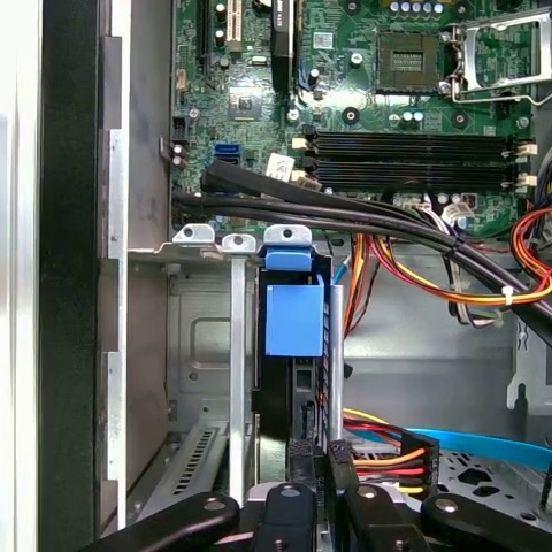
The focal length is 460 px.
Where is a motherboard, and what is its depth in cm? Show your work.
Pixel: (321, 94)
Edges: (172, 115), (530, 118)
Size in pixels = √((530 - 172)² + (118 - 115)²) = 358 px
Actual size ≈ 24.3 cm
Distance from the camera = focal length × actual size / size in pixels = 460 × 24.3 / 358 = 31.2 cm
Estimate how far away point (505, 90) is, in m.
0.30
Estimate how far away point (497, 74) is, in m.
0.30
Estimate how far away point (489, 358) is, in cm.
32.8
